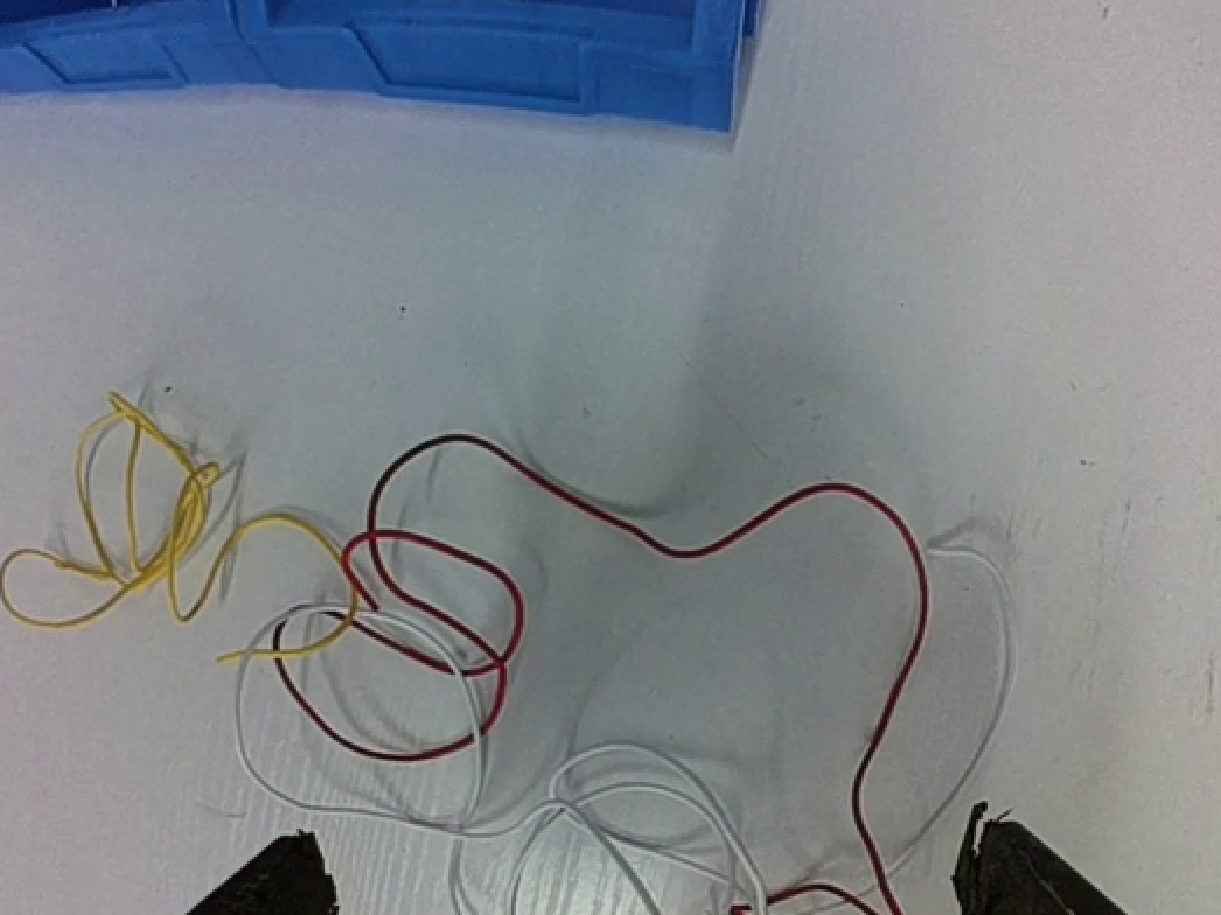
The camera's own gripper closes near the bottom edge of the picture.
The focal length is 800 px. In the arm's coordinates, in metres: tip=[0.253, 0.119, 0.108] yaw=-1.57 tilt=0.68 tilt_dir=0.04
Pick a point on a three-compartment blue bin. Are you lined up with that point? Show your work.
Three-compartment blue bin: at (622, 17)
Going straight down, the gripper lands at: (658, 769)
Error right in the picture ≈ -0.005 m
Error up in the picture ≈ 0.191 m
Picture right, in the arm's axes = (cos(yaw), sin(yaw)) = (cos(-1.57), sin(-1.57)) = (0.001, -1.000)
Picture up, in the arm's axes = (-sin(yaw), cos(yaw)) = (1.000, 0.001)
Move = error right × picture right + error up × picture up = -0.005 × (0.001, -1.000) + 0.191 × (1.000, 0.001) = (0.191, 0.005) m
Goal = tip + move = (0.253, 0.119) + (0.191, 0.005) = (0.444, 0.124) m
Distance to move = √(0.191² + 0.005²) = 0.191 m
Lined up (within 0.02 m)? 0.191 ≥ 0.02, so no
